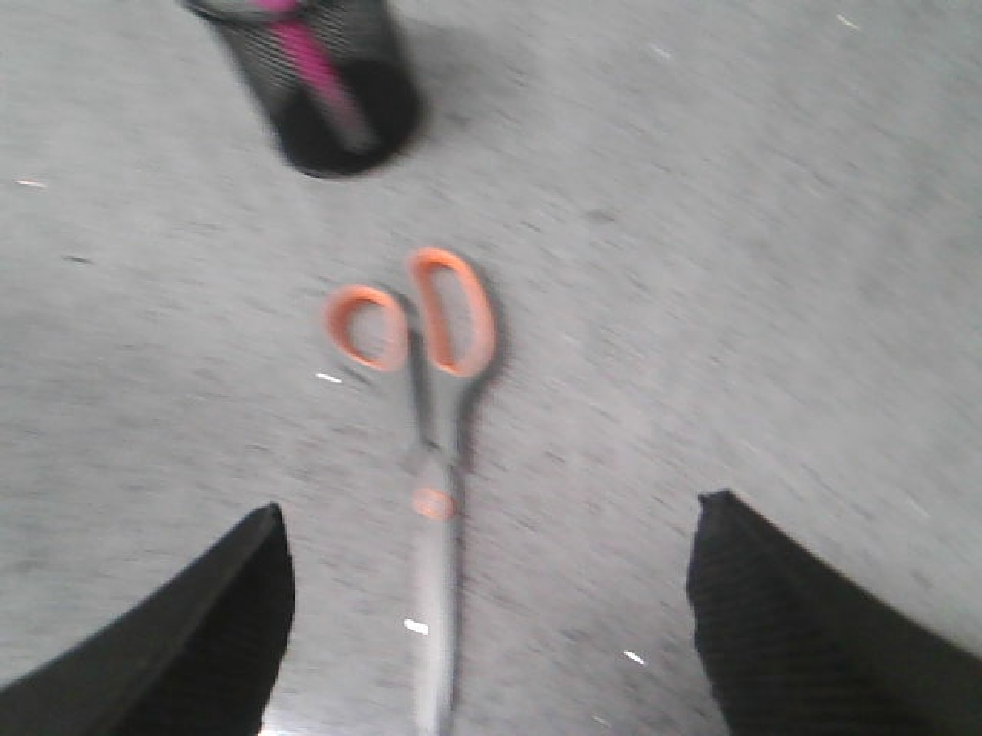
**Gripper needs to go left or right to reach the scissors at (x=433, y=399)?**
Left.

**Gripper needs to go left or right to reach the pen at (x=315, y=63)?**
Left.

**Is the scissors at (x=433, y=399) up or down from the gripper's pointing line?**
Down.

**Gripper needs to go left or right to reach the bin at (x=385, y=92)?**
Left.

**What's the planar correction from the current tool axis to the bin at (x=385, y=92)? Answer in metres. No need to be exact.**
Left: 0.05 m; up: 0.06 m.

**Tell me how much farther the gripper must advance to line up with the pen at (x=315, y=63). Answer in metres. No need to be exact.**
~0.25 m.

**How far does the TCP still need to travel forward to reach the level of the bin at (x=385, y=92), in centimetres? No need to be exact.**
~29 cm.

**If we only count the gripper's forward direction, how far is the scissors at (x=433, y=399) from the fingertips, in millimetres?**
~189 mm.

